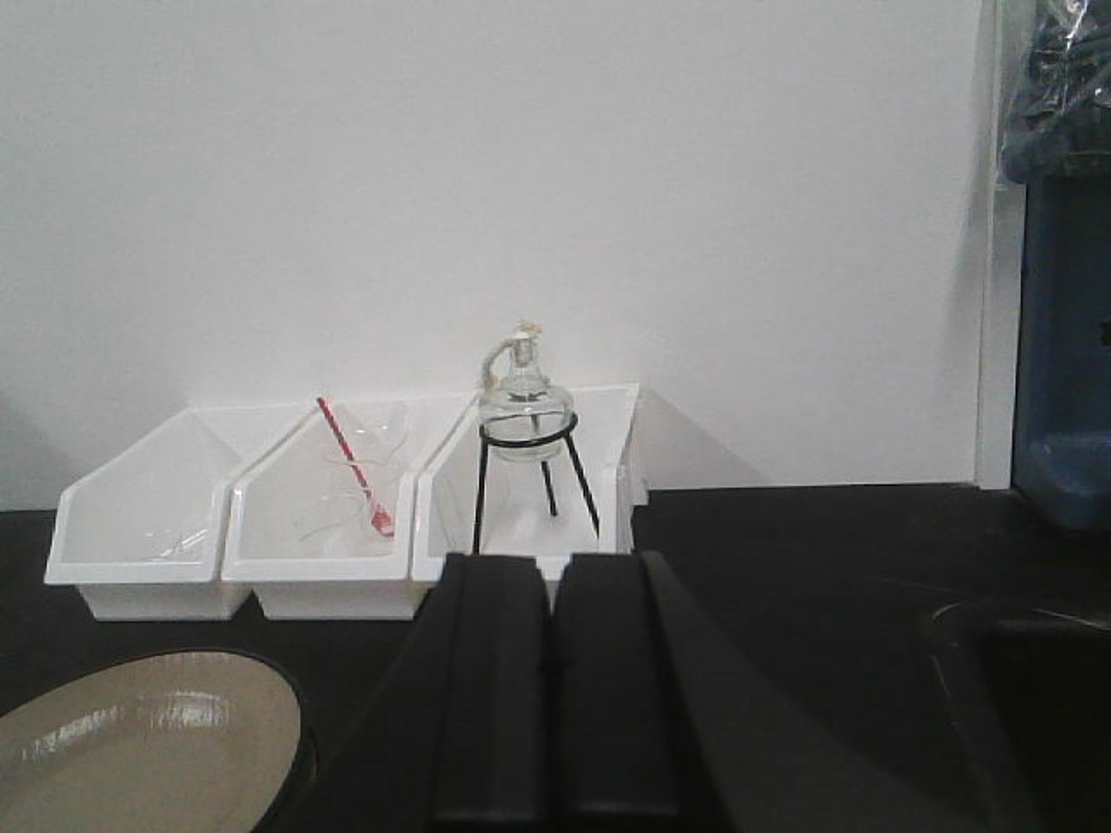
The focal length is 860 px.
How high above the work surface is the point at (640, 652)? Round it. Relative to the work surface, the height of the point at (640, 652) is 34 centimetres.
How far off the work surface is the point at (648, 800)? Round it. Measured up from the work surface, the point at (648, 800) is at 34 centimetres.
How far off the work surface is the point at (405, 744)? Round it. Measured up from the work surface, the point at (405, 744) is at 35 centimetres.
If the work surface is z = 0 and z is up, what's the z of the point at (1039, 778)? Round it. Measured up from the work surface, the point at (1039, 778) is at 0 centimetres.
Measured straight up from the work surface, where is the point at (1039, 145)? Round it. Measured up from the work surface, the point at (1039, 145) is at 30 centimetres.
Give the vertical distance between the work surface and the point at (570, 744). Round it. Relative to the work surface, the height of the point at (570, 744) is 34 centimetres.
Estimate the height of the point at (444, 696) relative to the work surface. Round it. The point at (444, 696) is 34 centimetres above the work surface.
